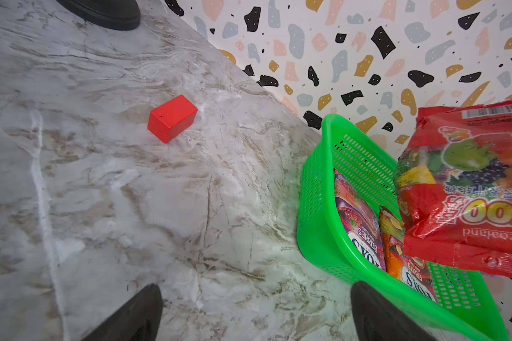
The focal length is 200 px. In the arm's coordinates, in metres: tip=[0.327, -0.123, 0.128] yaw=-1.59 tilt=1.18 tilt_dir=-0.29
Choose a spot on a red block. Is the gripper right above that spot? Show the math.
Red block: pixel (172, 117)
Going straight down, the gripper lands at: (185, 311)
Error right in the picture ≈ -0.061 m
Error up in the picture ≈ 0.180 m
Picture right, in the arm's axes = (cos(yaw), sin(yaw)) = (cos(-1.59), sin(-1.59)) = (-0.019, -1.000)
Picture up, in the arm's axes = (-sin(yaw), cos(yaw)) = (1.000, -0.019)
Move = error right × picture right + error up × picture up = -0.061 × (-0.019, -1.000) + 0.180 × (1.000, -0.019) = (0.181, 0.058) m
Goal = tip + move = (0.327, -0.123) + (0.181, 0.058) = (0.508, -0.065) m
Distance to move = √(0.181² + 0.058²) = 0.190 m
Lined up (within 0.02 m)? 0.190 ≥ 0.02, so no
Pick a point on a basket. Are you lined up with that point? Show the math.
Basket: pixel (464, 312)
Going straight down, the gripper lands at: (185, 311)
Error right in the picture ≈ 0.431 m
Error up in the picture ≈ 0.011 m
Picture right, in the arm's axes = (cos(yaw), sin(yaw)) = (cos(-1.59), sin(-1.59)) = (-0.019, -1.000)
Picture up, in the arm's axes = (-sin(yaw), cos(yaw)) = (1.000, -0.019)
Move = error right × picture right + error up × picture up = 0.431 × (-0.019, -1.000) + 0.011 × (1.000, -0.019) = (0.003, -0.431) m
Goal = tip + move = (0.327, -0.123) + (0.003, -0.431) = (0.330, -0.554) m
Distance to move = √(0.003² + (-0.431)²) = 0.431 m
Lined up (within 0.02 m)? 0.431 ≥ 0.02, so no
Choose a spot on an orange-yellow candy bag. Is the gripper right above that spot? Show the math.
Orange-yellow candy bag: pixel (407, 268)
Going straight down, the gripper lands at: (185, 311)
Error right in the picture ≈ 0.317 m
Error up in the picture ≈ 0.062 m
Picture right, in the arm's axes = (cos(yaw), sin(yaw)) = (cos(-1.59), sin(-1.59)) = (-0.019, -1.000)
Picture up, in the arm's axes = (-sin(yaw), cos(yaw)) = (1.000, -0.019)
Move = error right × picture right + error up × picture up = 0.317 × (-0.019, -1.000) + 0.062 × (1.000, -0.019) = (0.056, -0.318) m
Goal = tip + move = (0.327, -0.123) + (0.056, -0.318) = (0.383, -0.441) m
Distance to move = √(0.056² + (-0.318)²) = 0.323 m
Lined up (within 0.02 m)? 0.323 ≥ 0.02, so no
